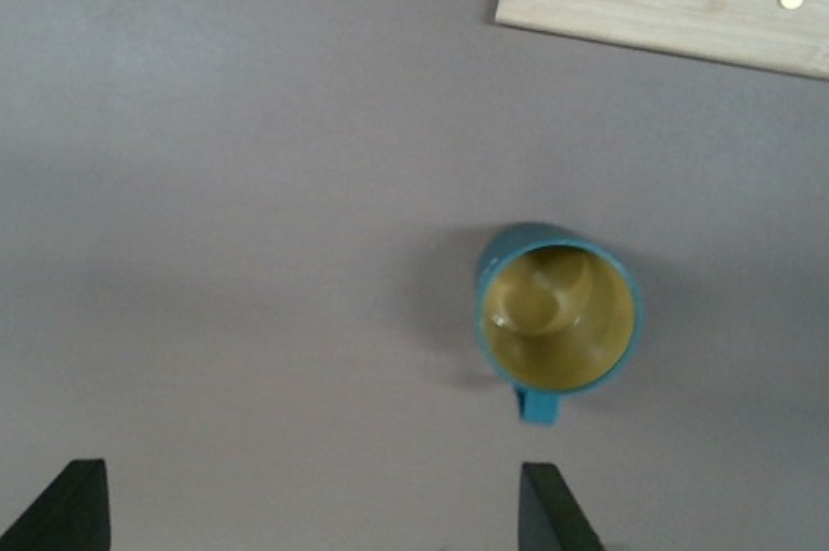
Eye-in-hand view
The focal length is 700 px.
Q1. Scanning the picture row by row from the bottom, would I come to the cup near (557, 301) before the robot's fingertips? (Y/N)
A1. N.

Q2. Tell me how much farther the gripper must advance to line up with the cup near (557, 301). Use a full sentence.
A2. The approach depth from the fingertips to the cup near (557, 301) is about 28.3 centimetres.

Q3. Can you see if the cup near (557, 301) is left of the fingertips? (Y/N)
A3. N

